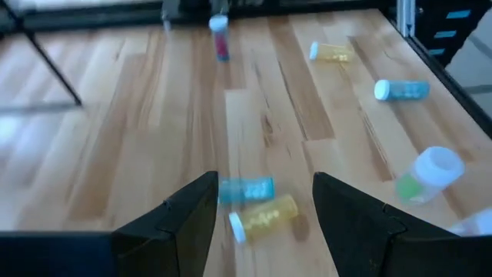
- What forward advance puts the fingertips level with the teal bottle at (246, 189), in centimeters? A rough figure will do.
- 12 cm
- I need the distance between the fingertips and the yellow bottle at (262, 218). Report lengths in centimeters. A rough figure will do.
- 14 cm
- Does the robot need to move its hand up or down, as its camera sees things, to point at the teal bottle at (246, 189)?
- Down
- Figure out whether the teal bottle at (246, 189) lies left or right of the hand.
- Left
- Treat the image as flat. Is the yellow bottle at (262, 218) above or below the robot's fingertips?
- Below
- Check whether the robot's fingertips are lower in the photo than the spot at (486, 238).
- No
